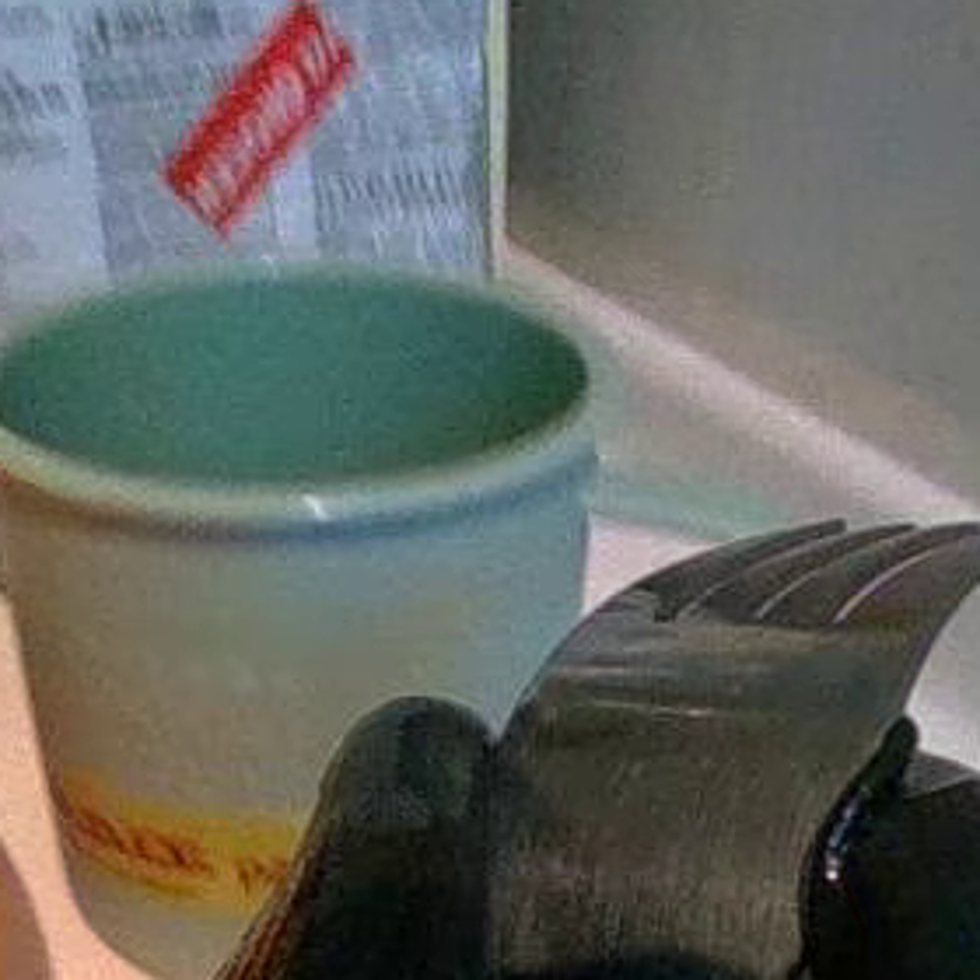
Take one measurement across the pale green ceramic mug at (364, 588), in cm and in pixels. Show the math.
Actual size ≈ 7.1 cm
Edges: (24, 667), (587, 537)
Apparent size = sqrt((587 - 24)^2 + (667 - 537)^2) = 578 px
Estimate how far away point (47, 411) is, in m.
0.19
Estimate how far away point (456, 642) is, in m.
0.17
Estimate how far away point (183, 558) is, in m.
0.15
